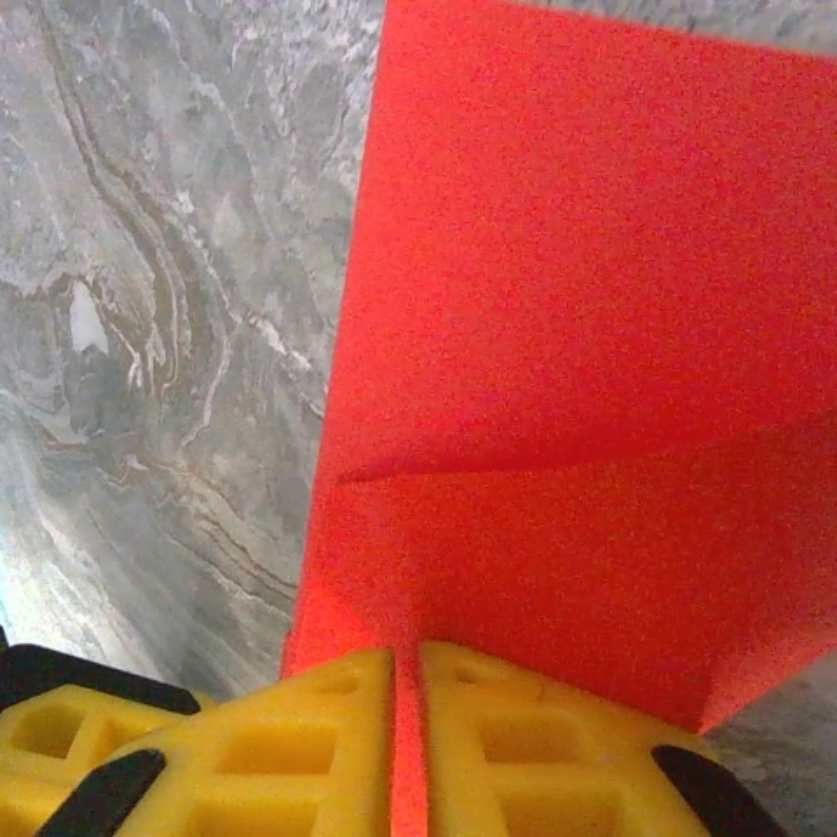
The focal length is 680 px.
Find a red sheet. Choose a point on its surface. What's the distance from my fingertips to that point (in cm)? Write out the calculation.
Where the fingertips would meet: pixel (411, 677), depth ≈ 9.3 cm
Red sheet: pixel (639, 457), depth ≈ 6.6 cm
Forward = object depth - fingertip depth = 6.6 - 9.3 = -2.7 cm
Right of the fingertips ≈ 2.2 cm
Down from the fingertips ≈ -3.2 cm
Straight-line distance = √(forward² + right² + down²) = √((-2.7)² + 2.2² + (-3.2)²) = 4.7 cm
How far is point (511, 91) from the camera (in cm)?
7.0
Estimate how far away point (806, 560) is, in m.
0.057
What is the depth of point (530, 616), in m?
0.078
